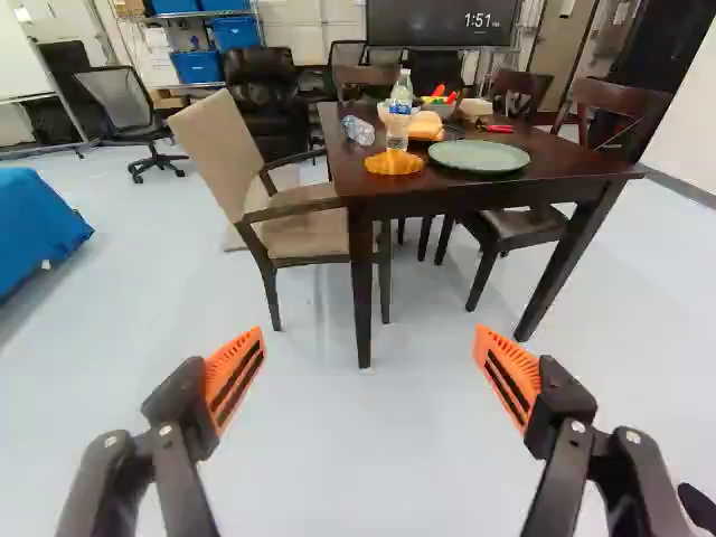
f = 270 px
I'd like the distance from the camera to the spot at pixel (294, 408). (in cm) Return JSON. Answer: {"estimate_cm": 91.4}
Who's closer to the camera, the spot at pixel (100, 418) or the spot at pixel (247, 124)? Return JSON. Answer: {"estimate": "spot at pixel (100, 418)"}
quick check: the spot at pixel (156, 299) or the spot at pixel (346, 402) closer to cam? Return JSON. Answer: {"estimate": "spot at pixel (346, 402)"}
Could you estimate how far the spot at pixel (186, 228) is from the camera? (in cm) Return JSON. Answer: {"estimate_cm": 180.6}
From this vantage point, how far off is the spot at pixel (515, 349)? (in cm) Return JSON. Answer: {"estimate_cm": 14.7}
